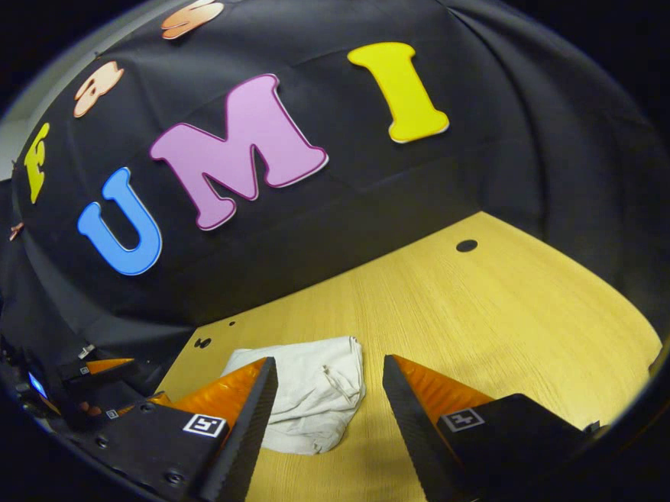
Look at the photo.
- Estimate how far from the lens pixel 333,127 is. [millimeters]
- approximately 478 millimeters
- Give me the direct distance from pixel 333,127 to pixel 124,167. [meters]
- approximately 0.573 meters
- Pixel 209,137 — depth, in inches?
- approximately 17.8 inches
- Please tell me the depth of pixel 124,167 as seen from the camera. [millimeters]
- approximately 448 millimeters
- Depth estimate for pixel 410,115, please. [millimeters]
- approximately 483 millimeters
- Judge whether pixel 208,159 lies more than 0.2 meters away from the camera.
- yes
